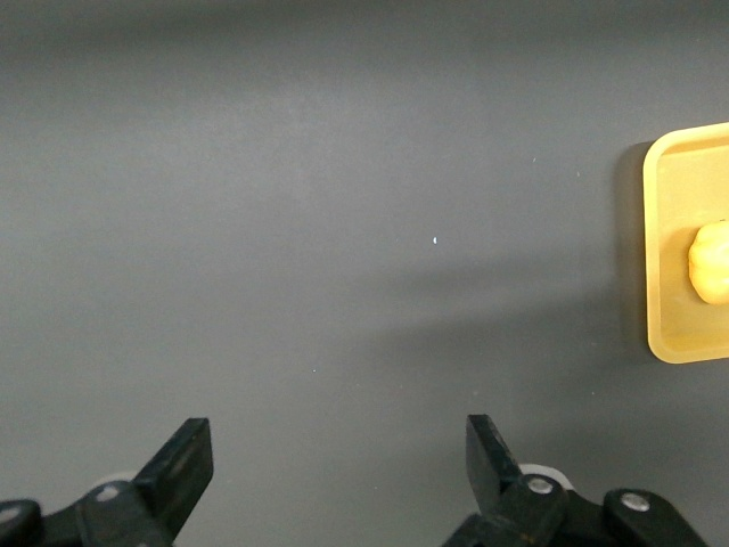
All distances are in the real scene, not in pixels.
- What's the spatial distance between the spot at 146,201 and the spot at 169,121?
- 9.6 cm
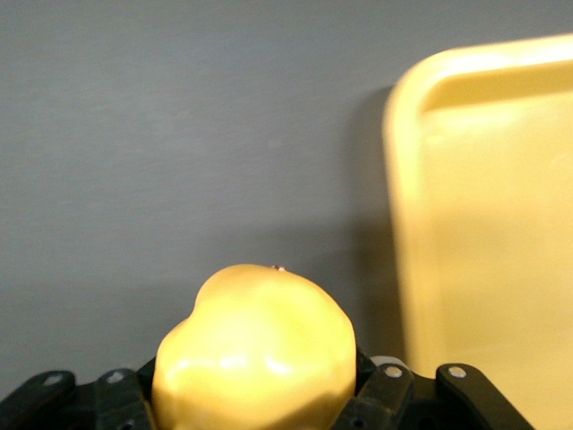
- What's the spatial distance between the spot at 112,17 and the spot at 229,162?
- 10.1 cm
